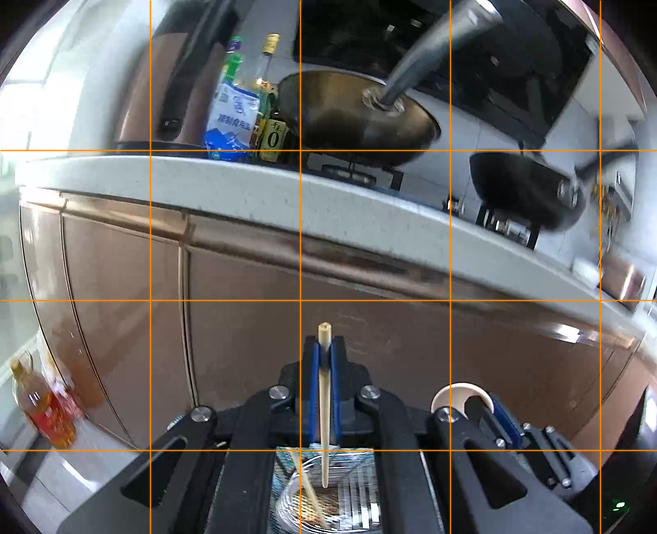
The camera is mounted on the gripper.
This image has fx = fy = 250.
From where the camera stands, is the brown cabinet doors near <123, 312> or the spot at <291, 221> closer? The spot at <291, 221>.
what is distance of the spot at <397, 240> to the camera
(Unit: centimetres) 20.1 cm from the camera.
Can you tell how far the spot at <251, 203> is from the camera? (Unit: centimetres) About 19.5 cm.
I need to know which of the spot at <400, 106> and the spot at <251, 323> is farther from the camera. The spot at <400, 106> sits farther back.
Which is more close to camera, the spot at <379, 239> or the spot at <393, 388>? That's the spot at <379, 239>.
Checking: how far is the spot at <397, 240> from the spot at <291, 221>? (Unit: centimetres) Roughly 8.8 cm.
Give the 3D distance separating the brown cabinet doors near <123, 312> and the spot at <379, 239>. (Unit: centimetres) About 32.7 cm apart.
